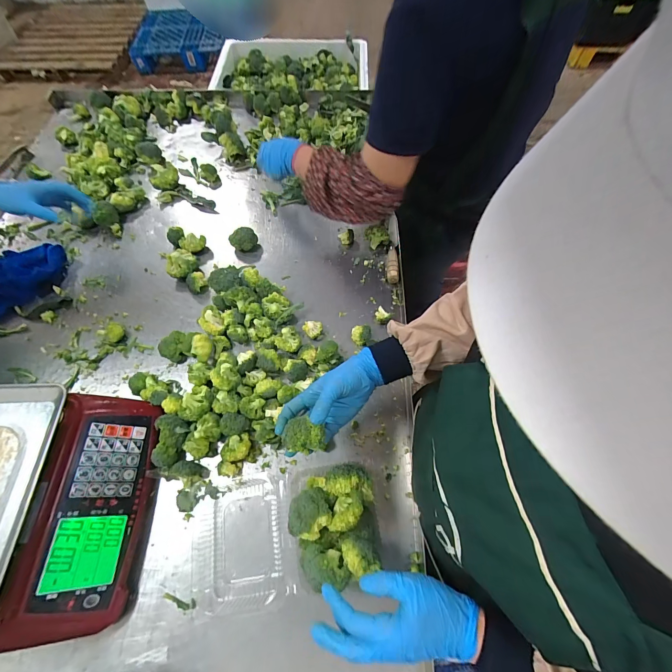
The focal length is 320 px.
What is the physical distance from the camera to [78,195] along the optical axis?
0.686m

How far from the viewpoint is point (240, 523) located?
518 millimetres

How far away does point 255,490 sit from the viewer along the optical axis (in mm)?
534

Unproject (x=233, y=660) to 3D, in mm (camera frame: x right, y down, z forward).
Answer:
(-142, 449, 442)

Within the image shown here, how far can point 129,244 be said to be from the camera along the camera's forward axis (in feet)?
2.516

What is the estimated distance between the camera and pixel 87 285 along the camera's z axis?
0.716m

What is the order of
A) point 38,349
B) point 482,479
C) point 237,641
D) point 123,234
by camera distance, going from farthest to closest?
point 123,234 → point 38,349 → point 237,641 → point 482,479

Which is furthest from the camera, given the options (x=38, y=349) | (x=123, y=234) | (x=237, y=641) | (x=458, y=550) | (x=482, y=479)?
(x=123, y=234)

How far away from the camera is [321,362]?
622 millimetres

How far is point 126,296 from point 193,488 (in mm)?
445

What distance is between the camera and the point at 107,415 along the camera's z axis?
20.87 inches

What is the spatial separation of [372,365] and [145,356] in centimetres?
48.2

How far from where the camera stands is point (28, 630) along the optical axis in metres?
0.404

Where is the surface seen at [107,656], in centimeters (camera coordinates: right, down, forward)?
(-32.2, 45.1, 45.0)

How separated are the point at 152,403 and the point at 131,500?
15.5 centimetres

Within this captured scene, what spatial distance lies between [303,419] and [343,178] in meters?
0.431

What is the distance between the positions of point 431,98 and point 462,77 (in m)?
0.044

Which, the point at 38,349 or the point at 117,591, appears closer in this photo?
the point at 117,591

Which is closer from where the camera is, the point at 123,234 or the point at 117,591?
the point at 117,591

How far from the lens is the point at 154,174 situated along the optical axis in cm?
82.0

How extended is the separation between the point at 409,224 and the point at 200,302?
1.654ft

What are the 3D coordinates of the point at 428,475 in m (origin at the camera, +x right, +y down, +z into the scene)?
(0.127, 0.191, 0.436)
